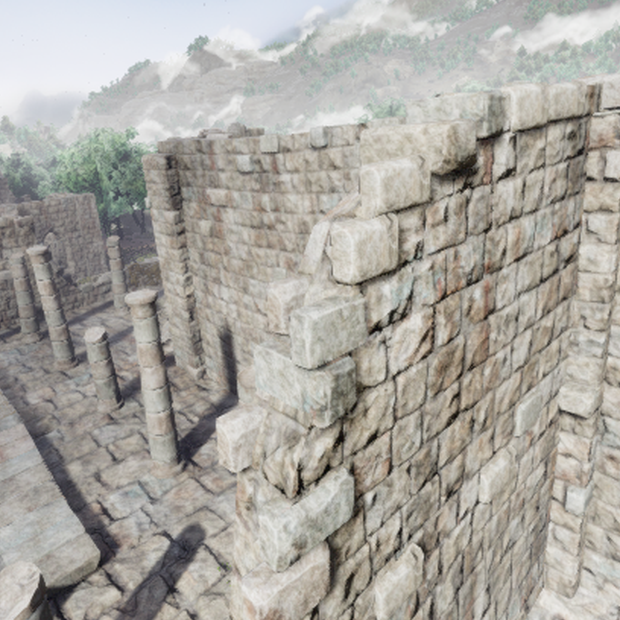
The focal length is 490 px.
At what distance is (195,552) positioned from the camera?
8.71 metres

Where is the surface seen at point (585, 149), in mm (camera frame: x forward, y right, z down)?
(5502, 3079, -1832)

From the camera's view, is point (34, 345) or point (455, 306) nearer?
point (455, 306)

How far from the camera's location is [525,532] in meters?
6.76

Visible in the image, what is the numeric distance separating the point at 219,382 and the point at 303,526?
11.2m

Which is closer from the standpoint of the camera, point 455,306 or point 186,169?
point 455,306

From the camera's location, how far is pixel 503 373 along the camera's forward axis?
17.1 feet

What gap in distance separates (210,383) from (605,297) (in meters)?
10.7

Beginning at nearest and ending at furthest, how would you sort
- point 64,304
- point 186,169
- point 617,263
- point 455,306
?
point 455,306
point 617,263
point 186,169
point 64,304

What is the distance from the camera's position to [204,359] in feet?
47.6

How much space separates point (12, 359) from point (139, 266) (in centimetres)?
774

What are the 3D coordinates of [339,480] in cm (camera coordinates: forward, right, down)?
(357, 19, 116)

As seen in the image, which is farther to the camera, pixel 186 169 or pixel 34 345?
pixel 34 345

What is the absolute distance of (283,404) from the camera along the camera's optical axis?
11.6 ft

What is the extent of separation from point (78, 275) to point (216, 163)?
25.5 meters

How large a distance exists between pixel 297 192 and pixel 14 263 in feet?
41.1

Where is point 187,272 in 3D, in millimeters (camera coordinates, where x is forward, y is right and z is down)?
(13313, -3437, -1098)

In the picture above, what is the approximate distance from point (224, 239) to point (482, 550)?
27.5 ft

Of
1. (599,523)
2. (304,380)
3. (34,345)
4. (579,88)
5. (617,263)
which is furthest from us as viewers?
(34,345)

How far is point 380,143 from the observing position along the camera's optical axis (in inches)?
153

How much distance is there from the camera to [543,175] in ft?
16.1

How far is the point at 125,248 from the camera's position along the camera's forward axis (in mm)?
47098

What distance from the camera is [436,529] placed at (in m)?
4.95
